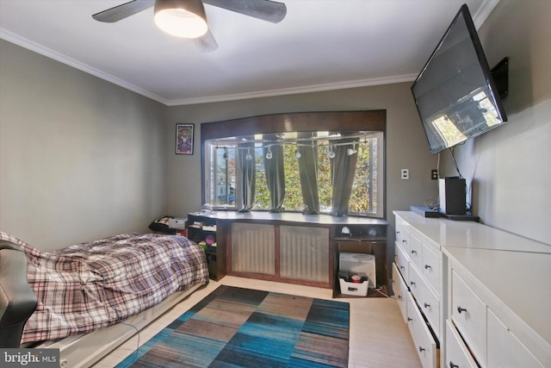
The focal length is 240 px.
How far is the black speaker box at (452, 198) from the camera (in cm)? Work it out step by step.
Opposite edges: (452, 176), (452, 215)
Actual size ≈ 29.5 cm
Size in pixels = 215 - 176 = 39 px
Distance = focal length × actual size / size in pixels = 240 × 29.5 / 39 = 181.5 cm
